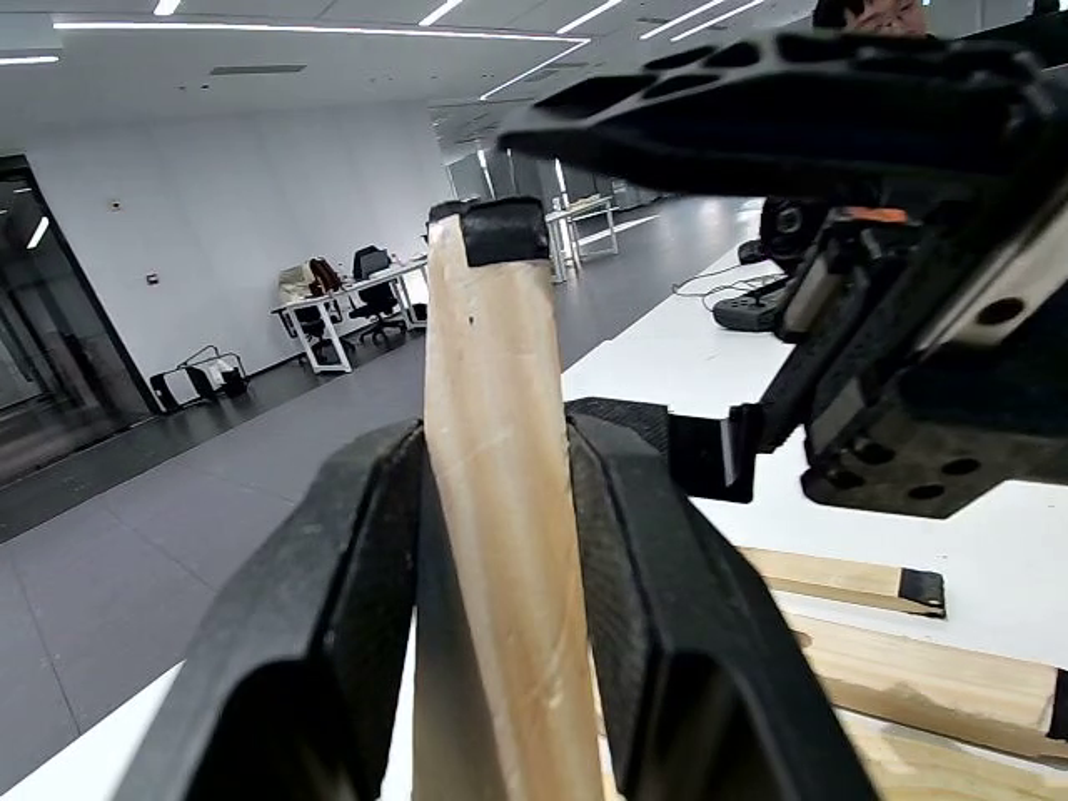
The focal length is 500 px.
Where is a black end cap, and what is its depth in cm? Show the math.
Pixel: (503, 231)
Edges: (463, 236), (546, 226)
Apparent size = sqrt((546 - 463)^2 + (236 - 226)^2) = 84 px
Real size: about 1.7 cm
Distance from the camera = focal length * real size / apparent size = 500 * 1.7 / 84 = 10.1 cm
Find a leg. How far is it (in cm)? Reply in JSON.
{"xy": [493, 384], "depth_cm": 9.5}
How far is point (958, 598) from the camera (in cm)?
28.5
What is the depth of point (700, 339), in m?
0.797
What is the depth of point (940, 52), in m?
0.088
